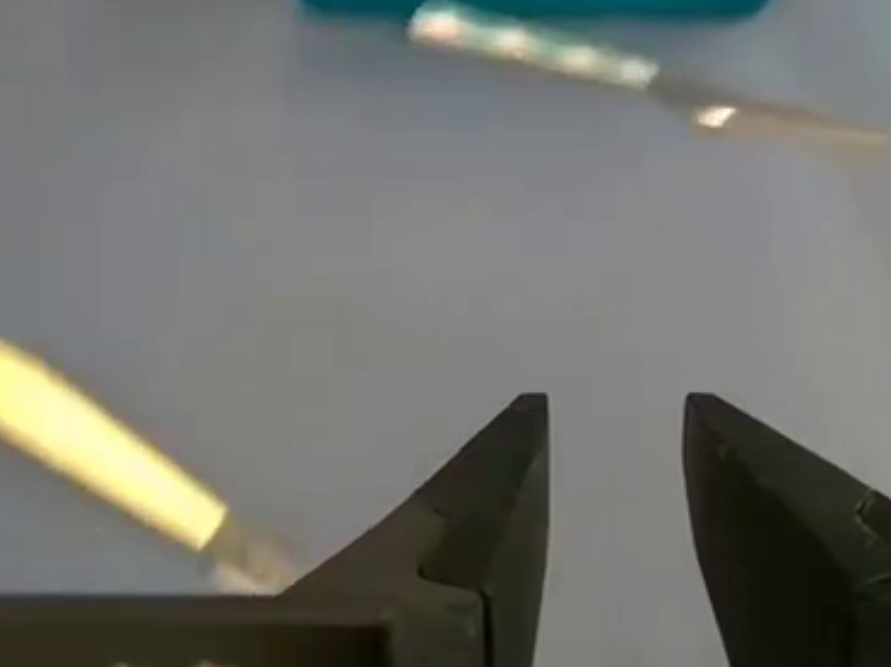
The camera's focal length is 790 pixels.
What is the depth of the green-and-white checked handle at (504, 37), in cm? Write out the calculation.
Actual size ≈ 12.2 cm
Endpoints: (412, 17), (659, 71)
Size in pixels = √((659 − 412)² + (71 − 17)²) = 253 px
Depth = focal length × actual size ÷ size in pixels = 790 × 12.2 ÷ 253 = 38.1 cm
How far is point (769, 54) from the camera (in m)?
0.38
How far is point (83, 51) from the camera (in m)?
0.38
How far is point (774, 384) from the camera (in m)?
0.28
